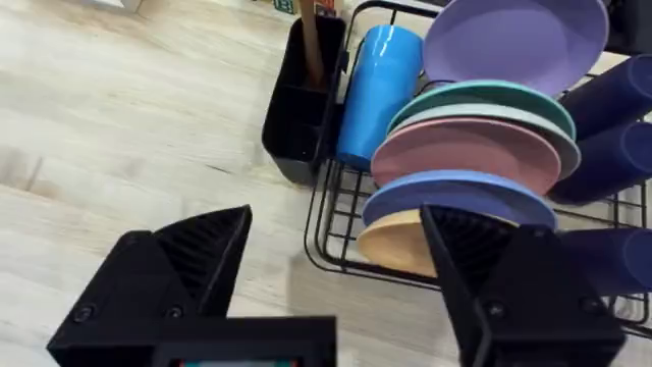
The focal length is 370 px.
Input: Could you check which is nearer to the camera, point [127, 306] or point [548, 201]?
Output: Point [127, 306].
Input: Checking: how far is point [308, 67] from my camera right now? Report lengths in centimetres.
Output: 39.6 centimeters.
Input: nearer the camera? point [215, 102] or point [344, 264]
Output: Point [344, 264].
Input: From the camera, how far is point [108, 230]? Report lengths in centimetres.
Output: 43.7 centimeters.
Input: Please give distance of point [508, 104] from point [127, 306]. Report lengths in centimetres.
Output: 30.9 centimeters.
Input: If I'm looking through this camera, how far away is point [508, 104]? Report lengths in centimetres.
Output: 31.5 centimeters.
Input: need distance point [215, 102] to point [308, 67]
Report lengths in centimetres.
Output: 15.5 centimeters.
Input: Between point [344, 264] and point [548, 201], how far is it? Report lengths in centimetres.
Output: 26.6 centimeters.
